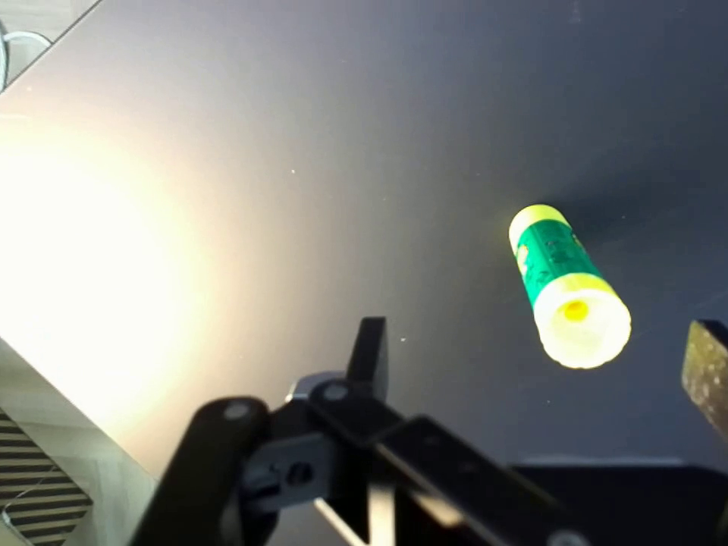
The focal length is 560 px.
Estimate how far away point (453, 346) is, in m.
0.328
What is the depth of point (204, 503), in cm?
8.5
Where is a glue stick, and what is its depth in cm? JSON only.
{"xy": [582, 319], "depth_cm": 19.7}
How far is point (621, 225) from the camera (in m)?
0.299
